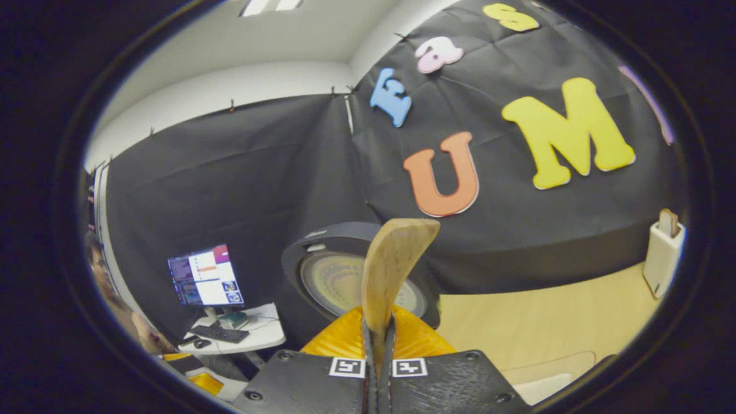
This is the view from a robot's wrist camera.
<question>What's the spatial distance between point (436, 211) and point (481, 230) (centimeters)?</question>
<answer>20.6 cm</answer>
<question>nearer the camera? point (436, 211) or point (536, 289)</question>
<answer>point (536, 289)</answer>
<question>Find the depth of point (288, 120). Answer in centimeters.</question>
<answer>110.4 cm</answer>
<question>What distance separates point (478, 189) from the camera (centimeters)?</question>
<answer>62.6 cm</answer>
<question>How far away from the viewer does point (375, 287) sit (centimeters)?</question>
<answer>9.5 cm</answer>
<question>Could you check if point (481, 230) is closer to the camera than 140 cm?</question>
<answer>yes</answer>
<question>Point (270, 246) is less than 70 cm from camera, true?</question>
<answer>no</answer>
